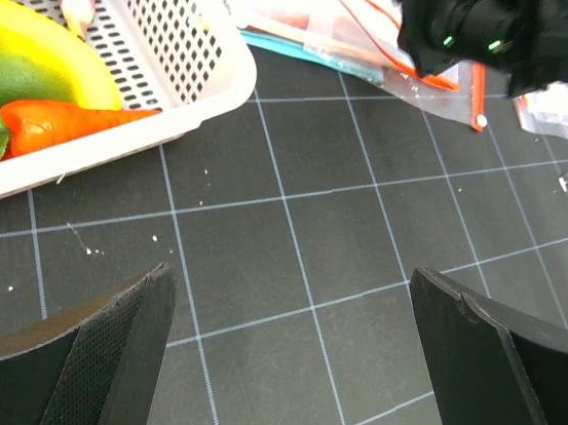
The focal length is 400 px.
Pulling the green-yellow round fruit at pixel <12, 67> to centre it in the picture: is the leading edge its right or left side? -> Right.
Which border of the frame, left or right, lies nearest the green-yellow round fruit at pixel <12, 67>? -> Left.
